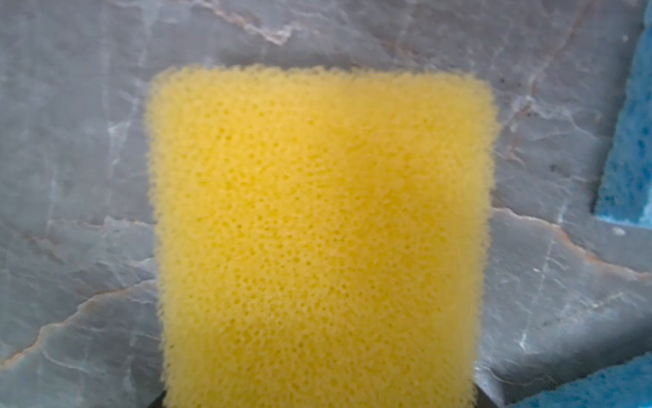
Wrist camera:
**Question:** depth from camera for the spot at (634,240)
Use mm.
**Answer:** 94 mm

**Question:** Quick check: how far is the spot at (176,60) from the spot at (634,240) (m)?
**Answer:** 0.14 m

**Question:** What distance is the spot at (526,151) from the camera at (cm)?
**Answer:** 9 cm

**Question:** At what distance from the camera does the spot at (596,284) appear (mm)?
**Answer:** 95 mm

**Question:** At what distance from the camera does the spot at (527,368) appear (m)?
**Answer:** 0.10 m

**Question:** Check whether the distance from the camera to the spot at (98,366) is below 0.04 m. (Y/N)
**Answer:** N

